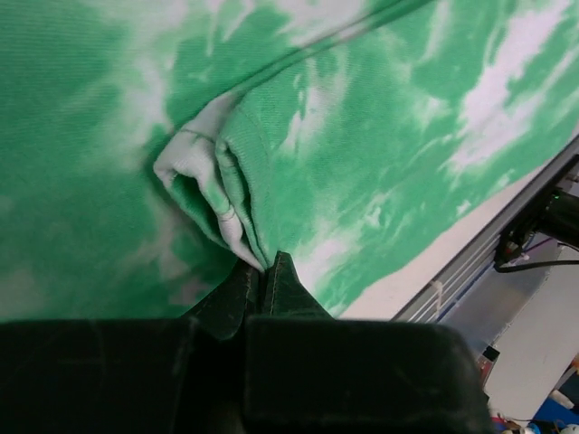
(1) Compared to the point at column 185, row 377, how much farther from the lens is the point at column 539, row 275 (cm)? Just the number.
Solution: 79.9
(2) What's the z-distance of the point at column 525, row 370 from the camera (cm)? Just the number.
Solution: 207.4
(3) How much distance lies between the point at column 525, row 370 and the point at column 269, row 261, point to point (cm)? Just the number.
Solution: 257.2
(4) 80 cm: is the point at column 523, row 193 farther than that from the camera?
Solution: no
